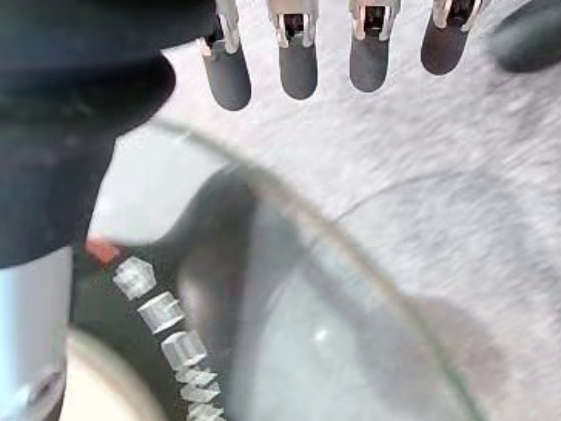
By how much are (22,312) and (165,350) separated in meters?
0.290

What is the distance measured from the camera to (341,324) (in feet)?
0.891

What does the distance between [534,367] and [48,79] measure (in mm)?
715

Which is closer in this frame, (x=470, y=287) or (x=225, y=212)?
(x=225, y=212)

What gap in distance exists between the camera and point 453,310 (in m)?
0.652

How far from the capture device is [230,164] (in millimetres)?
268

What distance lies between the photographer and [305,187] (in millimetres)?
696

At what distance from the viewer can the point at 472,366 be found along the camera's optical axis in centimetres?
66.5

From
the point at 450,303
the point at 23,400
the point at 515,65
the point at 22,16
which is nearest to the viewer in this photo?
the point at 22,16

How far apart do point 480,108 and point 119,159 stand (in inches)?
17.10

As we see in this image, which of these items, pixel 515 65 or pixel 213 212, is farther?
pixel 515 65

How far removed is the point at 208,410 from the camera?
33.3cm

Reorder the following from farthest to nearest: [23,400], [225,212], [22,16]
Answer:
[225,212]
[23,400]
[22,16]

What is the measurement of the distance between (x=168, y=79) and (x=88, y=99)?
0.016 m

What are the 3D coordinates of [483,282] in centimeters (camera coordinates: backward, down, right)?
(-62.2, 9.5, 26.4)

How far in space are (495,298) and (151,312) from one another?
1.542 feet

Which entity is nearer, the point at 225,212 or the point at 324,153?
the point at 225,212

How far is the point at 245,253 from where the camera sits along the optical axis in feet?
0.928

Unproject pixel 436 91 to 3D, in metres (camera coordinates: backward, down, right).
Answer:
(-0.578, -0.144, 0.190)

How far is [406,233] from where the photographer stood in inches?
25.54

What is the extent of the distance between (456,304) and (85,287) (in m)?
0.483

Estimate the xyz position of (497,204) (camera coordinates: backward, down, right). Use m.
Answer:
(-0.585, -0.007, 0.267)

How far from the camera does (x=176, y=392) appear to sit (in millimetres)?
337
